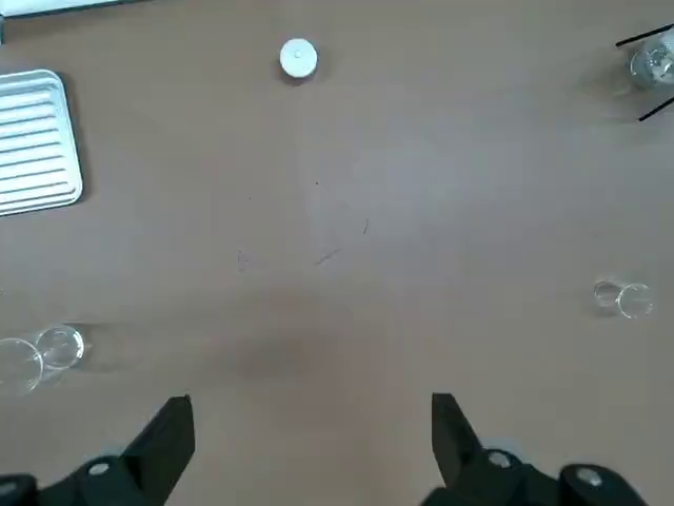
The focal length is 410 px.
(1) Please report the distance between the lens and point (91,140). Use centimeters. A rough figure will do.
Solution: About 61 centimeters
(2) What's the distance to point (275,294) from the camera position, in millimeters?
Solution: About 626 millimeters
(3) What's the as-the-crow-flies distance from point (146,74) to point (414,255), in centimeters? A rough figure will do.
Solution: About 48 centimeters
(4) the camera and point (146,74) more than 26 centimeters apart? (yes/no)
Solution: Yes
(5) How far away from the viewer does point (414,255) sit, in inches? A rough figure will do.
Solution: About 25 inches
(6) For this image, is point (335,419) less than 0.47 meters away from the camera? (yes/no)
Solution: No
